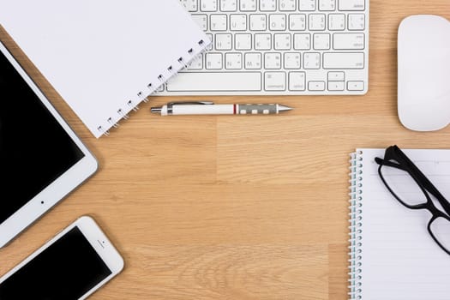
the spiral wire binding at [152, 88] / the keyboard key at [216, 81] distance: 0.062 meters.
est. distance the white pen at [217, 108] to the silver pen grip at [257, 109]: 0.039 meters.
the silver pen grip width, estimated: 0.009 meters.
